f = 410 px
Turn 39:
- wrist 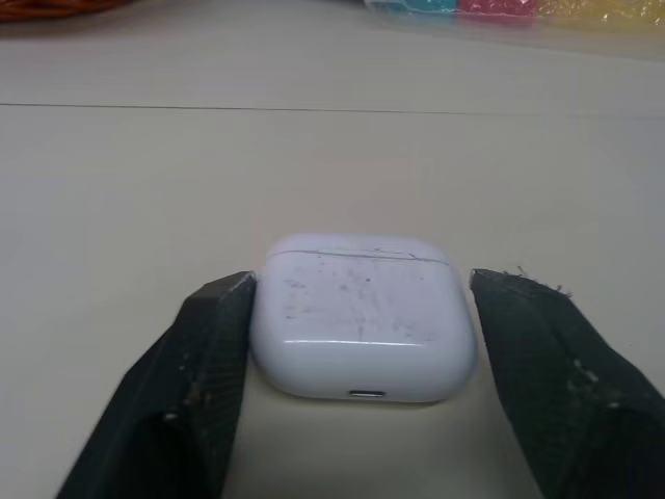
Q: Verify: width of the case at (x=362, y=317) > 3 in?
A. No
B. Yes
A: A
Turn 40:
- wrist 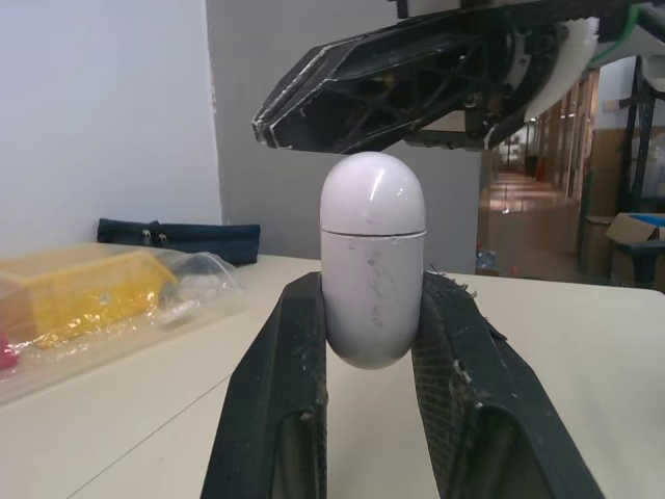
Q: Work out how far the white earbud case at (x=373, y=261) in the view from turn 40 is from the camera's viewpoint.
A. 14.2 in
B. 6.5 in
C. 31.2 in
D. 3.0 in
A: D
